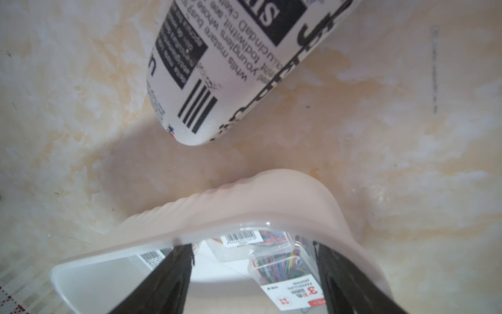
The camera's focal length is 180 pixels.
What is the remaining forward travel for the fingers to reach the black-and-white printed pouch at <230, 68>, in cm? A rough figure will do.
About 3 cm, forward only.
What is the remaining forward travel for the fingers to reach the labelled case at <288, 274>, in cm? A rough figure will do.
About 3 cm, forward only.
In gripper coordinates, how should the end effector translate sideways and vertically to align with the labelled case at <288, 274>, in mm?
The sideways and vertical offset from the gripper's axis to the labelled case at <288, 274> is 30 mm right and 69 mm down.
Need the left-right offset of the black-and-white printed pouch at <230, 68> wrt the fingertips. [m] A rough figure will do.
Roughly 0.01 m left for the black-and-white printed pouch at <230, 68>.
